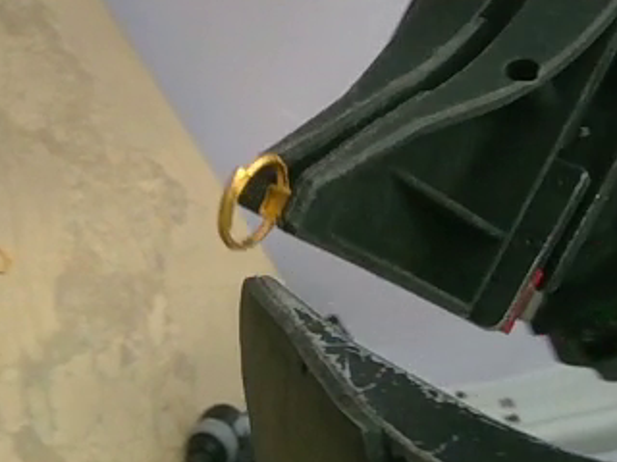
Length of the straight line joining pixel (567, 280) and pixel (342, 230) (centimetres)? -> about 17.3 cm
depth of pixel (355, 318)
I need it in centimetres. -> about 89.7 cm
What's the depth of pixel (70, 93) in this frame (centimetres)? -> about 72.5 cm
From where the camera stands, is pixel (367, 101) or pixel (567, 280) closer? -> pixel (367, 101)
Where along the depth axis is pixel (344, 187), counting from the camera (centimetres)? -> about 18.9 cm
